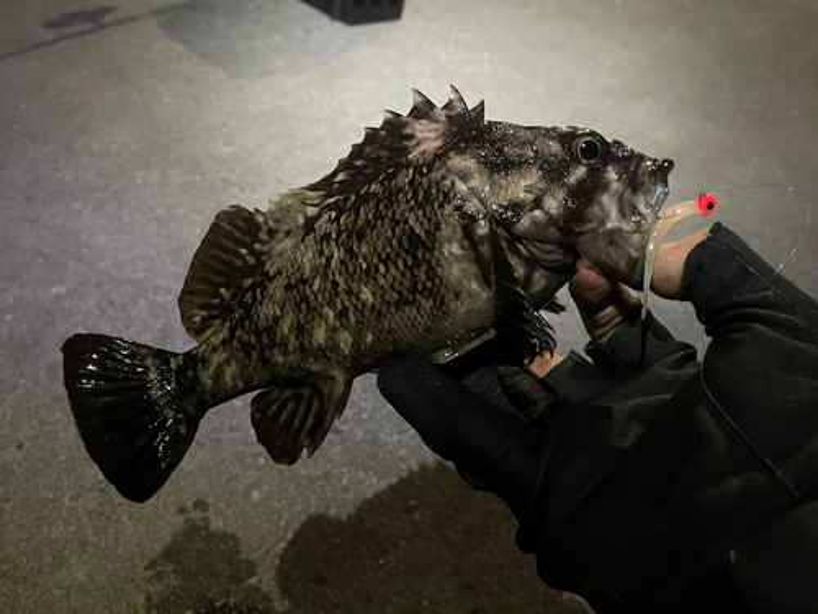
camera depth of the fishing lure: 14 inches.
